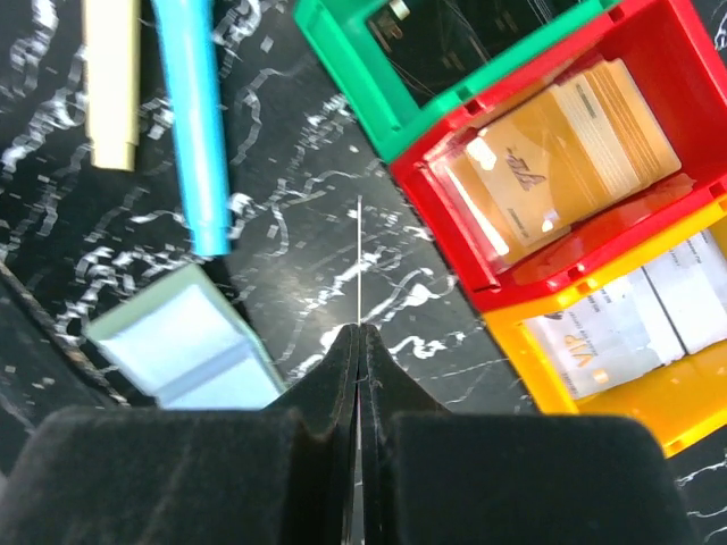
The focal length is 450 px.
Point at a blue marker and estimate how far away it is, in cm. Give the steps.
Pixel: (183, 19)
Endpoints: (174, 129), (221, 122)
Apparent span = sqrt((221 - 174)^2 + (129 - 122)^2) = 48 px
Actual span: about 3.4 cm
Distance = focal length * actual span / apparent span = 450 * 3.4 / 48 = 31.9 cm
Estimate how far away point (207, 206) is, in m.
0.324
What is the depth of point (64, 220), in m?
0.366
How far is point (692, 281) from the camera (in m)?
0.307
